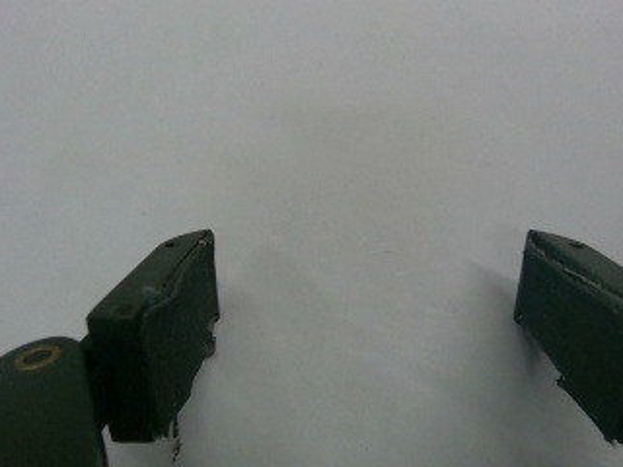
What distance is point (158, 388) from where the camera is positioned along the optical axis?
0.065 m

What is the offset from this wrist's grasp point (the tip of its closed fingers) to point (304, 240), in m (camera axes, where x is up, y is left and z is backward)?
(0.005, 0.016, -0.006)

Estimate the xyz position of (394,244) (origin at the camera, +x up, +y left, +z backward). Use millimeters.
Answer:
(-3, -23, -116)

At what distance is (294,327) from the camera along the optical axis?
0.106 meters

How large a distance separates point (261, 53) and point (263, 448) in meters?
0.129

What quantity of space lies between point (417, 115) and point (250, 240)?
0.069 m

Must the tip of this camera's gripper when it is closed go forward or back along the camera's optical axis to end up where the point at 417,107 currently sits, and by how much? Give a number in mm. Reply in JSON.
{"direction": "forward", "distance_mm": 28}

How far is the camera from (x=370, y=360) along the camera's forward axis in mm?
102

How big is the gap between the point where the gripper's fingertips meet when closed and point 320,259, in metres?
0.012

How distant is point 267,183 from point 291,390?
59 millimetres

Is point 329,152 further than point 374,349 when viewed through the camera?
Yes

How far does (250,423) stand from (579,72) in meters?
0.157

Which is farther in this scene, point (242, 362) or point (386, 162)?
point (386, 162)

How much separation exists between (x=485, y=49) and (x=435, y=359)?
0.383 ft

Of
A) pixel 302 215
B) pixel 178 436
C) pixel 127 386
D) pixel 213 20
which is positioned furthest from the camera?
pixel 213 20

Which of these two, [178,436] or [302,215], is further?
[302,215]

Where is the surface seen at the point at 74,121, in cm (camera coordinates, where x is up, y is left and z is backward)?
(3.6, 7.7, -14.1)

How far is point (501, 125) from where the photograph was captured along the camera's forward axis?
13.5cm

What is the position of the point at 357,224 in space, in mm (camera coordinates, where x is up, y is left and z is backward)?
(2, -13, -119)

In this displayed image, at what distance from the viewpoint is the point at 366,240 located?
4.61 inches

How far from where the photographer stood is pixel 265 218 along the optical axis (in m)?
0.121

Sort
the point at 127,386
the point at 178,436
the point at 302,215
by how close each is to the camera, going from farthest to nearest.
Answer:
the point at 302,215 → the point at 178,436 → the point at 127,386

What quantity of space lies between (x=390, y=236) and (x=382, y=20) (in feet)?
0.313

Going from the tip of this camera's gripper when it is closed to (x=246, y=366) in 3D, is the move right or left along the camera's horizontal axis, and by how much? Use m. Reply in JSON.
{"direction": "left", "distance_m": 0.030}

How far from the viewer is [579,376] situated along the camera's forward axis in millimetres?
71

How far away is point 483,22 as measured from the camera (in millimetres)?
161

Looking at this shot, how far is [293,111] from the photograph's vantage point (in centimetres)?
14.0
